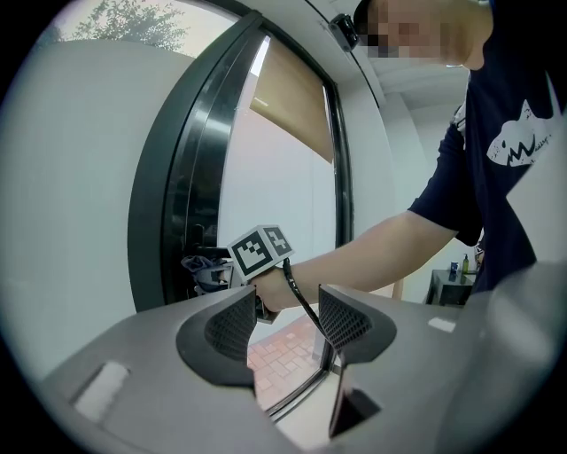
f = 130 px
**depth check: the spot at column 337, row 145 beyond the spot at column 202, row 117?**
yes

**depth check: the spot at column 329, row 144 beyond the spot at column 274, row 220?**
yes

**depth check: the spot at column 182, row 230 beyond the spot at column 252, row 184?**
no

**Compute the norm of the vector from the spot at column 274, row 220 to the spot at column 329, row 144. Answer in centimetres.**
62.4

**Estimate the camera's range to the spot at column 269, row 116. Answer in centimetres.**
43.1

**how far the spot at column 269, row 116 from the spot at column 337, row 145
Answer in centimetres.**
61.1

